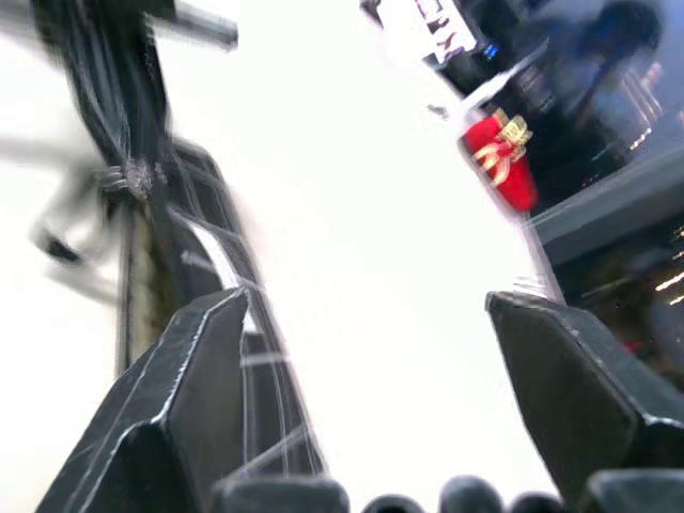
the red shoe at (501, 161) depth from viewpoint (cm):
73.6
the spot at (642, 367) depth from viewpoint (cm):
6.5
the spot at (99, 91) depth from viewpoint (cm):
16.2
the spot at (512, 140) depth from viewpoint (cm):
72.2
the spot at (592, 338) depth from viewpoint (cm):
7.1
